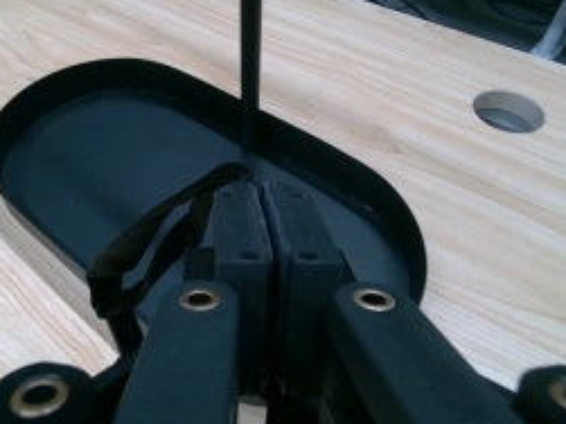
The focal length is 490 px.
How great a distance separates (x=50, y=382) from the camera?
0.058 metres

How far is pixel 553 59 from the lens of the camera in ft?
5.091

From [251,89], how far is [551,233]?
0.648 feet

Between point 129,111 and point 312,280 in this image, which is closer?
point 312,280

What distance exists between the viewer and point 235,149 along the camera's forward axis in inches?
13.34

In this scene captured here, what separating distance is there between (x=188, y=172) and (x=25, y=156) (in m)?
0.119

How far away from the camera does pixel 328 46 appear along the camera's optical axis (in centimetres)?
43.1

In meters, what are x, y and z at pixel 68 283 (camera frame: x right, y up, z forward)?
(-0.123, -0.041, 0.268)

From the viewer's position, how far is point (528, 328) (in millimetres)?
272

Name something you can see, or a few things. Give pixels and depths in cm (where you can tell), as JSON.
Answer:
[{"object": "thin black strap", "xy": [143, 249]}, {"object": "post", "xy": [251, 37], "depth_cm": 26.3}]

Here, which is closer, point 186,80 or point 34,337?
point 34,337

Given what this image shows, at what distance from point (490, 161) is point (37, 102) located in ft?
1.060

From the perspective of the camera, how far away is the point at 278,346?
8.4cm

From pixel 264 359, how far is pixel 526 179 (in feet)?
1.000

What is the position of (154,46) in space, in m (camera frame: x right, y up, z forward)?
(-0.115, 0.148, 0.423)

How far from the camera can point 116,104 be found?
0.365m

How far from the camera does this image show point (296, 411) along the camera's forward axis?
0.275 ft

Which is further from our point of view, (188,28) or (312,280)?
(188,28)
